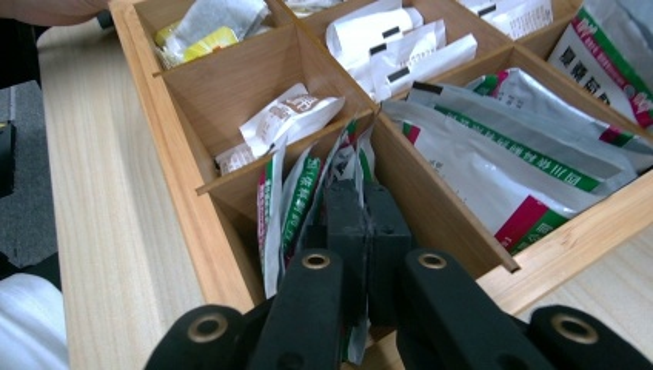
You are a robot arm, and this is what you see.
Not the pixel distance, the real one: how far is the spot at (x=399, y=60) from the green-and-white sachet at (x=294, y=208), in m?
0.102
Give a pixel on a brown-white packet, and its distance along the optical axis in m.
(x=288, y=116), 0.152 metres
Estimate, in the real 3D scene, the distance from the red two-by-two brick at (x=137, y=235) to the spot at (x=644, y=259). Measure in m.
no red two-by-two brick in this image
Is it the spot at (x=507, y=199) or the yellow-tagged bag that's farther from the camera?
yellow-tagged bag
